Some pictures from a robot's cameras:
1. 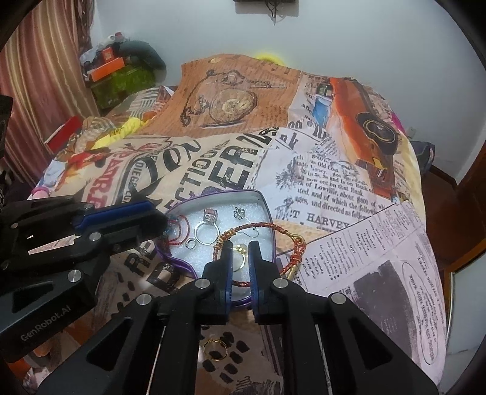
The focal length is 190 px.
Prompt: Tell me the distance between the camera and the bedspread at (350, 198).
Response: about 18.7 cm

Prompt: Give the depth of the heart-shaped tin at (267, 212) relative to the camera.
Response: about 15.1 cm

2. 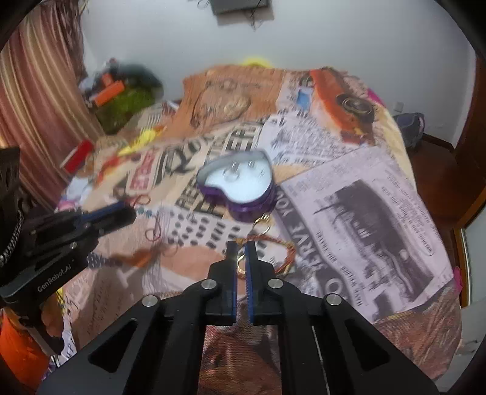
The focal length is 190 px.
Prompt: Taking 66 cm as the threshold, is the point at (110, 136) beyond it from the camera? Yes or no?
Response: yes

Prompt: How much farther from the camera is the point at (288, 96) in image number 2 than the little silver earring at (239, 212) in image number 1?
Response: 33.1 cm

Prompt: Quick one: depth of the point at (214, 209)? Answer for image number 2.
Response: about 23.7 cm

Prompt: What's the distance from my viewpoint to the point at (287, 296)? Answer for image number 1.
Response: about 6.7 cm

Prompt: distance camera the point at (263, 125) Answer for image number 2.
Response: about 32.8 cm

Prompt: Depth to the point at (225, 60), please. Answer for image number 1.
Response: about 48.2 cm

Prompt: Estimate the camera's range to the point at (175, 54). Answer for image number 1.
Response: about 112.0 cm

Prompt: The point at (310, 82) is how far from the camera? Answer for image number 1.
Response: about 53.9 cm

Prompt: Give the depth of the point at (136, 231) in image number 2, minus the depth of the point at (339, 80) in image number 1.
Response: -28.0 cm

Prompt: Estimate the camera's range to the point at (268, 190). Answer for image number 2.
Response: about 20.2 cm

